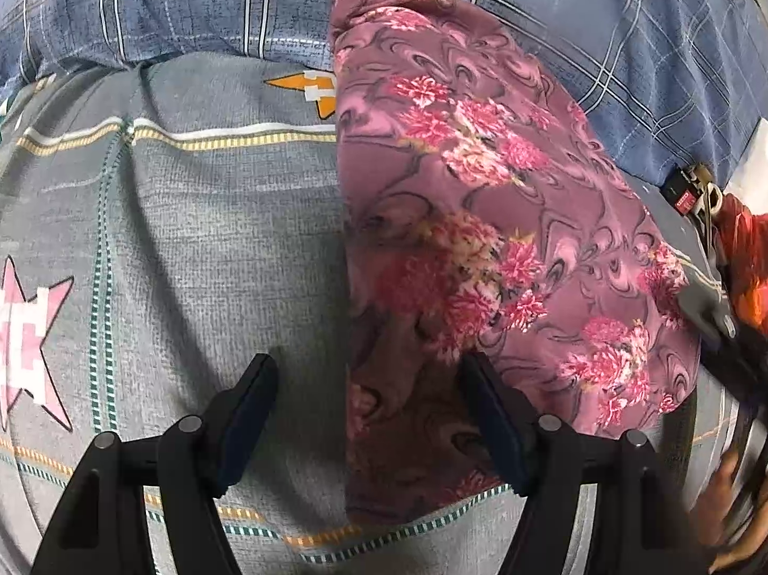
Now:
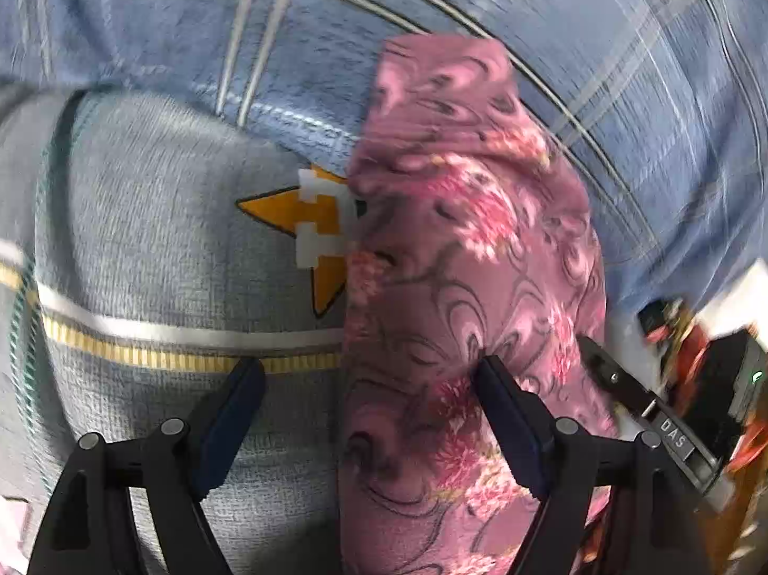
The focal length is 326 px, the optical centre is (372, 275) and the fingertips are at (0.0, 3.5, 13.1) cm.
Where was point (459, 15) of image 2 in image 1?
out of view
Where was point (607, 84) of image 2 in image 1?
out of view
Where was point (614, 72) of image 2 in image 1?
out of view
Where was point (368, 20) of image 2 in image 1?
out of view
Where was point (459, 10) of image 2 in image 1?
out of view
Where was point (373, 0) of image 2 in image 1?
out of view
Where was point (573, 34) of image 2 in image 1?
out of view
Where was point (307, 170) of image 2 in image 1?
[309, 70]
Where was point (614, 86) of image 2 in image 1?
out of view
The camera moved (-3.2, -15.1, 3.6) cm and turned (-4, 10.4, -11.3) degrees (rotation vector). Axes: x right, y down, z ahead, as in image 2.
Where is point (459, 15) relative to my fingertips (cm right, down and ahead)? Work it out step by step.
Same point in image 1: out of view, so can't triangulate
Estimated depth ≈ 13.2 cm
Right of the camera ≈ 4.8 cm
Down from the camera ≈ -14.4 cm
From the fingertips = (right, down, depth) - fingertips = (4.8, -14.4, 13.2) - (0.0, 3.5, 13.1) = (4.8, -17.9, 0.1) cm
Would the fingertips close on that exact spot? no
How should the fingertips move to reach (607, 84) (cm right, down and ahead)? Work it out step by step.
Same point in image 1: out of view, so can't triangulate
Estimated depth ≈ 15.9 cm
Right of the camera ≈ 17.1 cm
Down from the camera ≈ -13.9 cm
From the fingertips = (right, down, depth) - fingertips = (17.1, -13.9, 15.9) - (0.0, 3.5, 13.1) = (17.1, -17.4, 2.8) cm
Would the fingertips close on that exact spot? no
